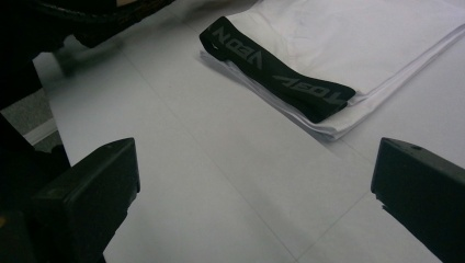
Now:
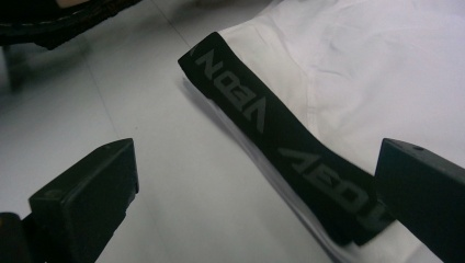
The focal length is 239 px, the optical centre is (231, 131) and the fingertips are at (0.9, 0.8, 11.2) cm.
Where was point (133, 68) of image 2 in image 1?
[160, 52]
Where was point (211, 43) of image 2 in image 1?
[221, 22]
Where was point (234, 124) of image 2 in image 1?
[241, 72]
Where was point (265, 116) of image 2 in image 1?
[262, 60]
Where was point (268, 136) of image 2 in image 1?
[265, 70]
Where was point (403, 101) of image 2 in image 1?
[349, 48]
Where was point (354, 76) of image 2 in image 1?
[317, 38]
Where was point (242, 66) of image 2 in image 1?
[243, 35]
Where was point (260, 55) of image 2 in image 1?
[254, 30]
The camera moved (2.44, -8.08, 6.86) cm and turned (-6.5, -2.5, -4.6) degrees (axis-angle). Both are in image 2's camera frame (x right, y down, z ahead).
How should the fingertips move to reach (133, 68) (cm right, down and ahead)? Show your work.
Match in image 1: (160, 52)
Lens distortion: small
Corrected for the turn = (160, 52) rotated by (6.5, 2.5, 4.6) degrees = (176, 16)
Disparity in y = 16 - 68 = -52 px
Pixels from centre = 16 - 131 = -115 px
Depth = (focal length * move down - pixels from centre * move ahead) / disparity = (239 * (-8.08) - (-115) * 6.86) / (-52) = (-1931.12 - (-788.9)) / (-52) = -1142.22 / (-52) = 22.0 cm
Right of the camera ≈ -9.1 cm
Down from the camera ≈ -5.9 cm
Offset = (right, down, depth) - fingertips = (-9.1, -5.9, 22.0) - (0.9, 0.8, 11.2) = (-10.0, -6.7, 10.8) cm
Between the fingers? no
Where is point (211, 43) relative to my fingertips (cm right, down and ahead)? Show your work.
Match in image 1: (221, 22)
Lens distortion: small
Corrected for the turn = (221, 22) rotated by (6.5, 2.5, 4.6) degrees = (242, -13)
Disparity in y = -13 - 43 = -56 px
Pixels from centre = -13 - 131 = -144 px
Depth = (focal length * move down - pixels from centre * move ahead) / disparity = (239 * (-8.08) - (-144) * 6.86) / (-56) = (-1931.12 - (-987.84)) / (-56) = -943.28 / (-56) = 16.8 cm
Right of the camera = (x - centre x) * depth / focal length = (211 - 231) * 16.8 / 239 = -1.4 cm
Down from the camera = (y - centre y) * depth / focal length = (43 - 131) * 16.8 / 239 = -6.2 cm
Offset = (right, down, depth) - fingertips = (-1.4, -6.2, 16.8) - (0.9, 0.8, 11.2) = (-2.3, -7.0, 5.6) cm
Between the fingers? no
